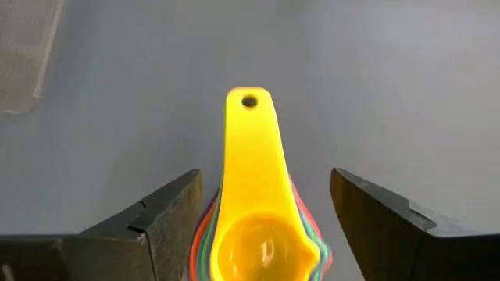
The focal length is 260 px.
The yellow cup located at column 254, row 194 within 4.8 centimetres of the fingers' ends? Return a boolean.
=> true
